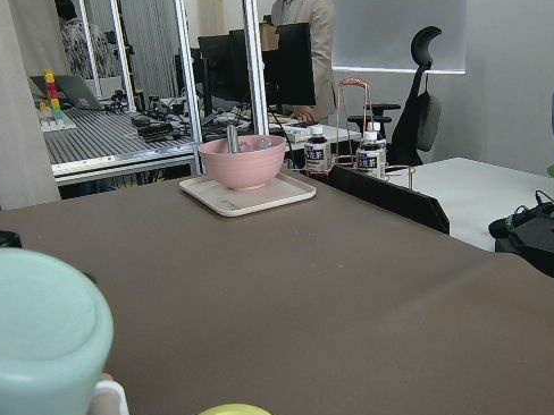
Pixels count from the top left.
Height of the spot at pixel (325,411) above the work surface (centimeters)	0.0
